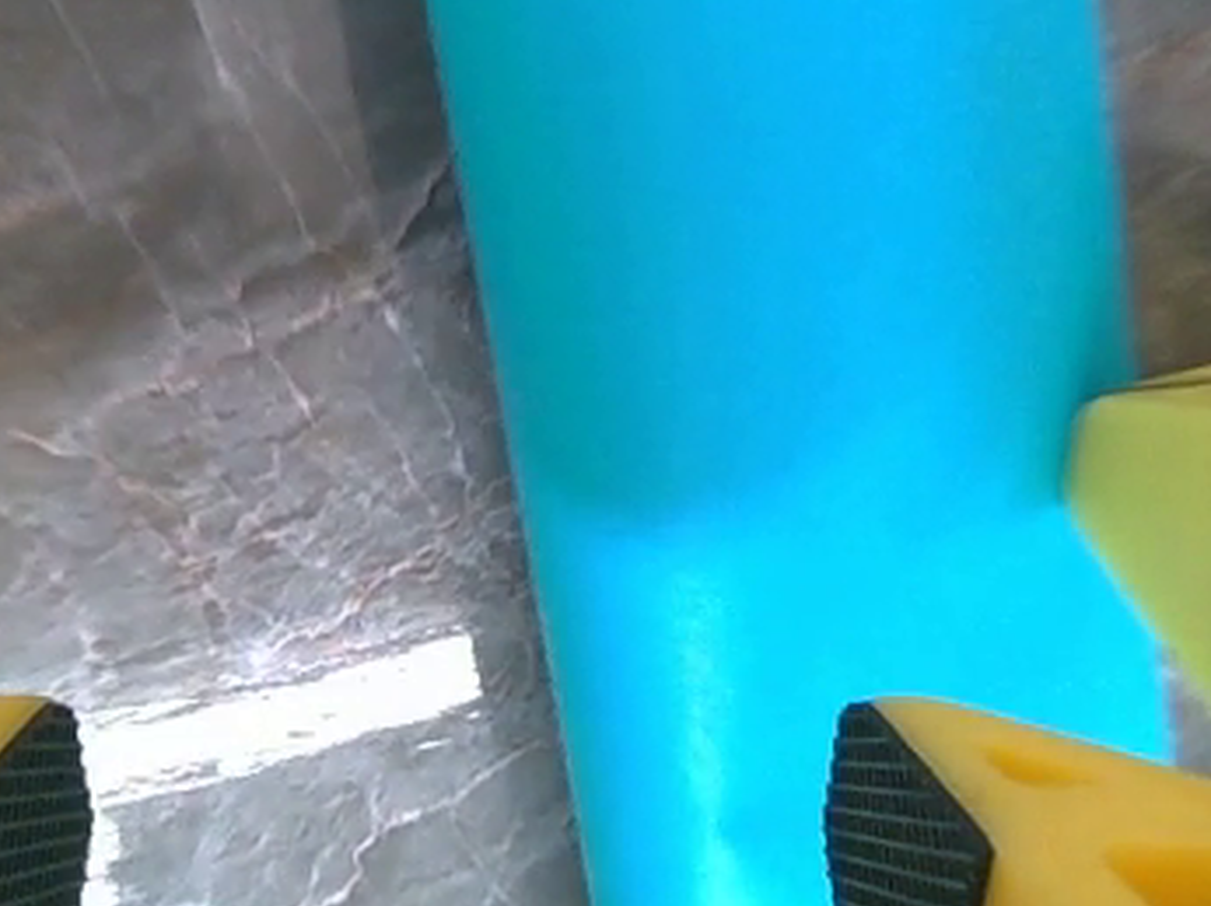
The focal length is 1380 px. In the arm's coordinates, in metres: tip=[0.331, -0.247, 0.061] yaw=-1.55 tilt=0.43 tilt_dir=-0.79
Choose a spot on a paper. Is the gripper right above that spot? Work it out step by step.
Paper: at (771, 110)
Spot straight below the gripper: (306, 521)
Gap right in the image ≈ 0.042 m
Gap up in the image ≈ 0.042 m
Image right, in the arm's axes = (cos(yaw), sin(yaw)) = (cos(-1.55), sin(-1.55)) = (0.021, -1.000)
Image up, in the arm's axes = (-sin(yaw), cos(yaw)) = (1.000, 0.021)
Move = gap right * image right + gap up * image up = 0.042 * (0.021, -1.000) + 0.042 * (1.000, 0.021) = (0.043, -0.041) m
Target = tip + move = (0.331, -0.247) + (0.043, -0.041) = (0.374, -0.288) m
Length of the move = sqrt(0.043^2 + (-0.041)^2) = 0.059 m
Lined up (within 0.02 m)? 0.059 >= 0.02, so no
